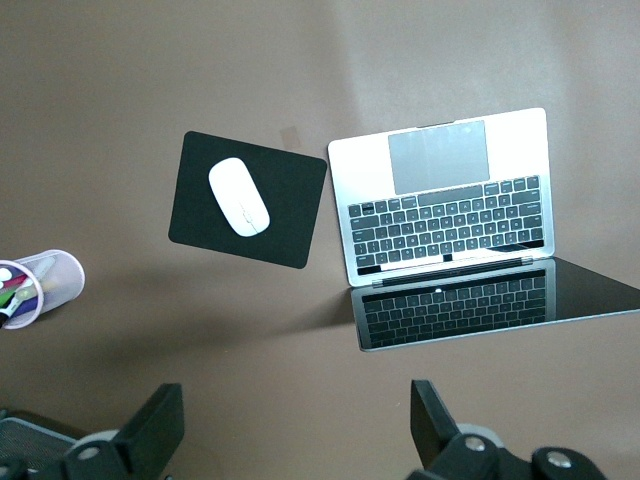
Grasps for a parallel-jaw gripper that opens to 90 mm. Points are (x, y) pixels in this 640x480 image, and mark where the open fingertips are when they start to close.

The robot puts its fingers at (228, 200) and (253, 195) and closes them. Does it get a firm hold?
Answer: No

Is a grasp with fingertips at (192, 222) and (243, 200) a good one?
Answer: No

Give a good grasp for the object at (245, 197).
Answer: [[217, 208], [264, 185]]

